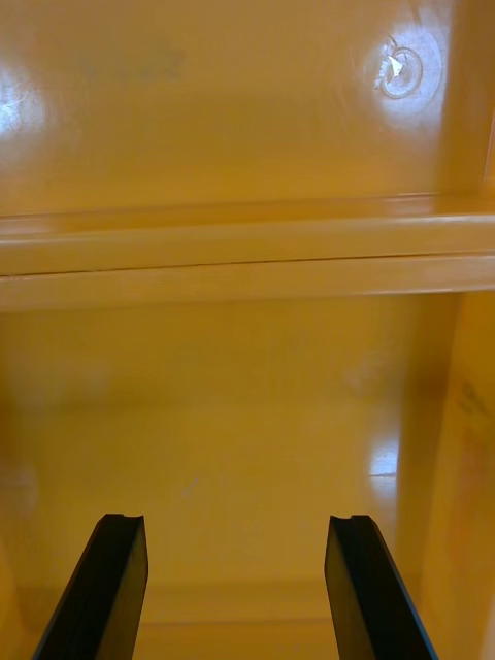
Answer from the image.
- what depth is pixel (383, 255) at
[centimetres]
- 16 centimetres
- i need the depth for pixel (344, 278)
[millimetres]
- 159 millimetres
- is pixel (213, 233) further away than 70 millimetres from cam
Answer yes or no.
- yes
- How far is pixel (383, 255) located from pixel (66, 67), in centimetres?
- 17 centimetres
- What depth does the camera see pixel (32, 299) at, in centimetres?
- 16 centimetres
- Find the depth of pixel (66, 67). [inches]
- 7 inches
